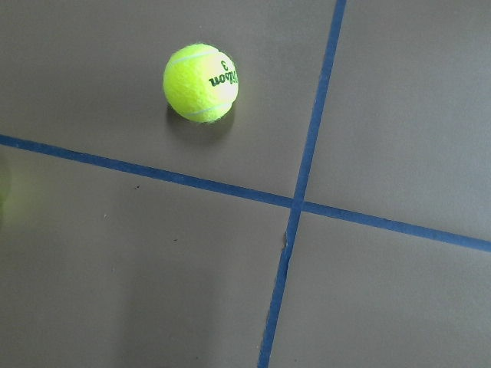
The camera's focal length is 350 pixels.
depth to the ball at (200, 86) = 11.7 inches
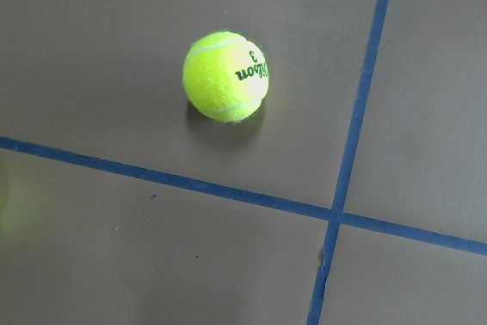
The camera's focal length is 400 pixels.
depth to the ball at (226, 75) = 11.4 inches
